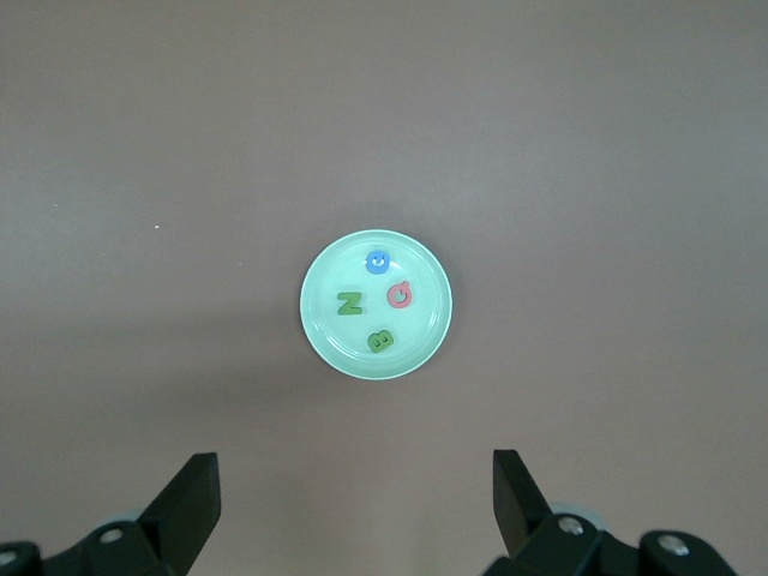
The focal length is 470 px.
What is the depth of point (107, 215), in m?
0.61
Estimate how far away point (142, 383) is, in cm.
63.3
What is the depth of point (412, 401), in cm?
64.6
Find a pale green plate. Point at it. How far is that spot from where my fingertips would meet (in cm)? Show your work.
Where the fingertips would meet: at (356, 459), depth ≈ 16.4 cm
Pale green plate: at (377, 303), depth ≈ 62.7 cm
Forward = object depth - fingertip depth = 62.7 - 16.4 = 46.3 cm
Right of the fingertips ≈ -0.2 cm
Down from the fingertips ≈ -4.2 cm
Straight-line distance = √(forward² + right² + down²) = √(46.3² + (-0.2)² + (-4.2)²) = 46.5 cm
